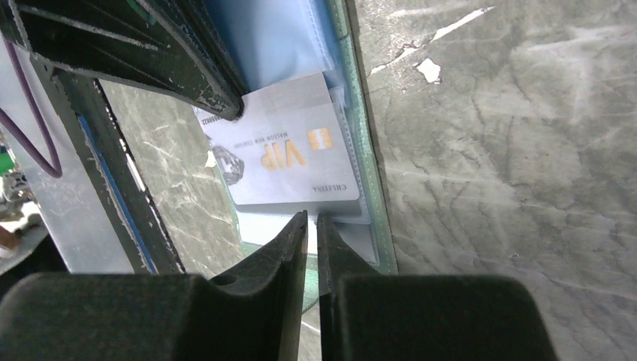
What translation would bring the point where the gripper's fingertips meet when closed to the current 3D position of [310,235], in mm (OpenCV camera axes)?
(-1, 9, 9)

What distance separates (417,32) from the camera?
10.4 centimetres

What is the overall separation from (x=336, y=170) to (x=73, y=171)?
15.76 inches

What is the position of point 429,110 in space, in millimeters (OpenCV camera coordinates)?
(35, -23, 110)

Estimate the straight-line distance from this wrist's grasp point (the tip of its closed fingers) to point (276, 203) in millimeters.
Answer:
24

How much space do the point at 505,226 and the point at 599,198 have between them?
0.03m

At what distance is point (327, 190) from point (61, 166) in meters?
0.43

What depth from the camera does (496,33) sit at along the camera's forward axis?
0.299ft

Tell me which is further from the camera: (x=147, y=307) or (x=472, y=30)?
(x=472, y=30)

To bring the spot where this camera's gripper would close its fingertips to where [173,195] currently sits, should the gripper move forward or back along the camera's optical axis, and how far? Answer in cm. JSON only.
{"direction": "forward", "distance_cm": 10.1}

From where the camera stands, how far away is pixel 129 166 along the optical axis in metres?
0.28

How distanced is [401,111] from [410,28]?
0.03 metres

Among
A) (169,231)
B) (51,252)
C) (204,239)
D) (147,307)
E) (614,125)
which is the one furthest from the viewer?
(51,252)

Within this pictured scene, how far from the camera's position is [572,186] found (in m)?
0.09

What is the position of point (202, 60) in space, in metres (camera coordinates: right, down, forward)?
(-0.048, -0.047, 0.128)

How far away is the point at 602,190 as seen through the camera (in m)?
0.09

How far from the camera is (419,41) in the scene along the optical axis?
0.10 metres

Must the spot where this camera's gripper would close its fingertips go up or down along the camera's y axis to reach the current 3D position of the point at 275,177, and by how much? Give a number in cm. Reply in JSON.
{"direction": "up", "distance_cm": 2.0}

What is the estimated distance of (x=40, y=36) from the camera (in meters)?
0.12

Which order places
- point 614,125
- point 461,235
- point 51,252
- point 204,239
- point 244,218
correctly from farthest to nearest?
1. point 51,252
2. point 204,239
3. point 244,218
4. point 461,235
5. point 614,125

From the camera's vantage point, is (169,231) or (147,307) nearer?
(147,307)

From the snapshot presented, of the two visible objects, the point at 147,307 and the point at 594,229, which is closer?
the point at 147,307

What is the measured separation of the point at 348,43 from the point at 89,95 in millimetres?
276

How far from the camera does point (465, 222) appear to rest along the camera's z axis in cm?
11.5

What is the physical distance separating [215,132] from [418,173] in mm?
109

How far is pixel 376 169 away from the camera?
128 millimetres

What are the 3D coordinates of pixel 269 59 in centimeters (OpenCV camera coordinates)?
(-2.3, -5.0, 13.5)
